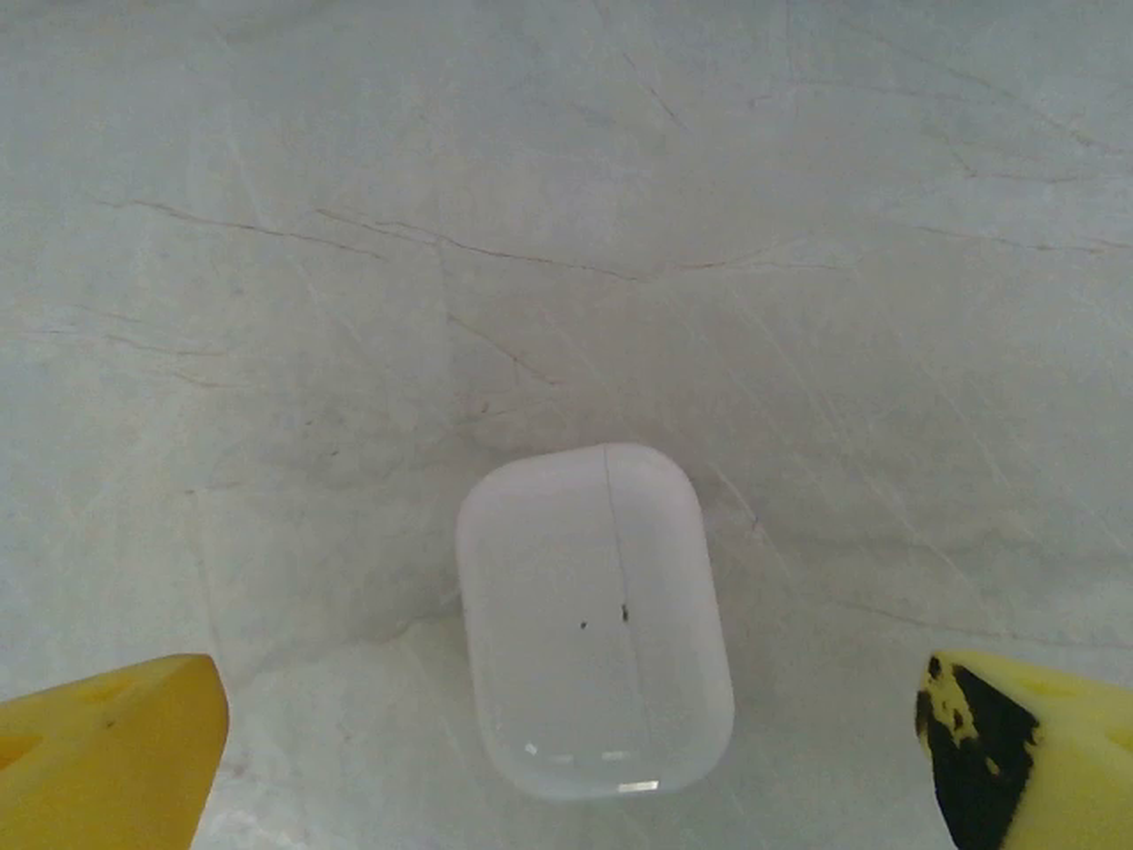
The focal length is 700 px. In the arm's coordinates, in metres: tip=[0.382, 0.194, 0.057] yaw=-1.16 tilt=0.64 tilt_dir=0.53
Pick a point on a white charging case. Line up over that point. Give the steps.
White charging case: at (592, 615)
Where the gripper would land: (582, 660)
Error right in the picture ≈ 0.002 m
Error up in the picture ≈ 0.007 m
Picture right, in the arm's axes = (cos(yaw), sin(yaw)) = (cos(-1.16), sin(-1.16)) = (0.399, -0.917)
Picture up, in the arm's axes = (-sin(yaw), cos(yaw)) = (0.917, 0.399)
Move = error right * picture right + error up * picture up = 0.002 * (0.399, -0.917) + 0.007 * (0.917, 0.399) = (0.007, 0.001) m
New position = tip + move = (0.382, 0.194) + (0.007, 0.001) = (0.389, 0.195) m
Length of the move = sqrt(0.007^2 + 0.001^2) = 0.007 m
Lined up before moving (within 0.02 m)? 0.007 < 0.02, so yes
